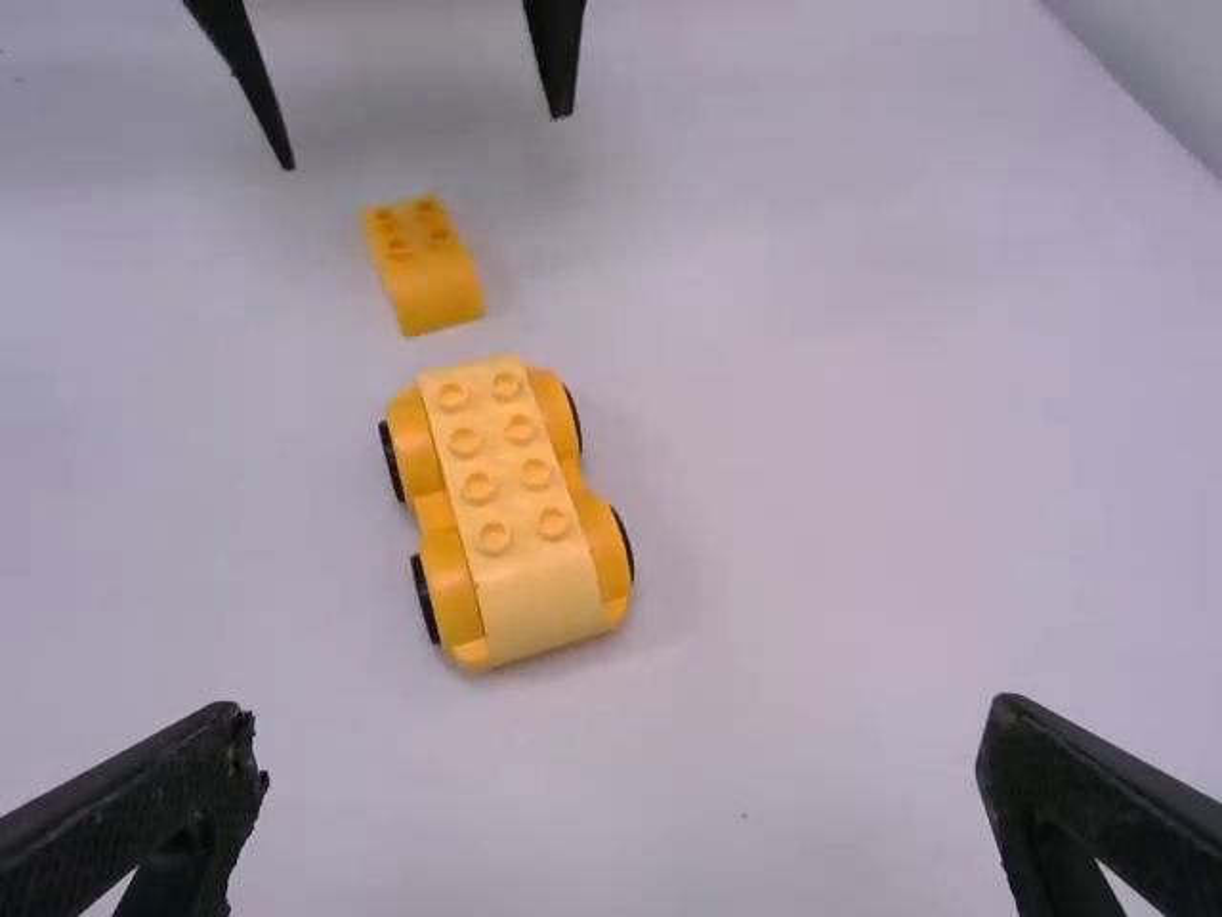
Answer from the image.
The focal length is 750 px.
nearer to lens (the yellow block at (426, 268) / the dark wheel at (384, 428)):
dark wheel
